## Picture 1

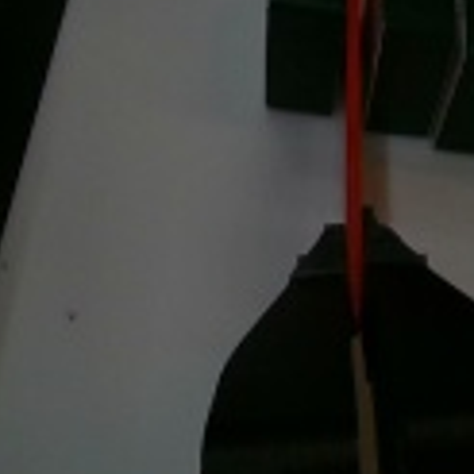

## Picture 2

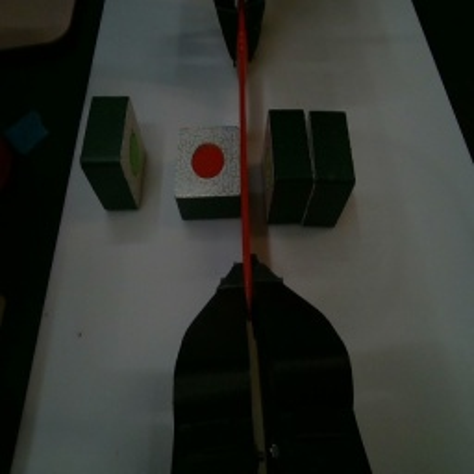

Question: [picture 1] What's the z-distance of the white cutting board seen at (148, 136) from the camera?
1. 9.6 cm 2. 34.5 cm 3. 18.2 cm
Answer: 3

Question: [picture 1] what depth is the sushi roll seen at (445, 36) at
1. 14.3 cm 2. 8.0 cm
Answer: 1

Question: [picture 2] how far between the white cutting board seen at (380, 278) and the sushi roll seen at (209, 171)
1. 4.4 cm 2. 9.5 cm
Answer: 2

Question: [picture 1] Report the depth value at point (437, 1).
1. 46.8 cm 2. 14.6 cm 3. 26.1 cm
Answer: 2

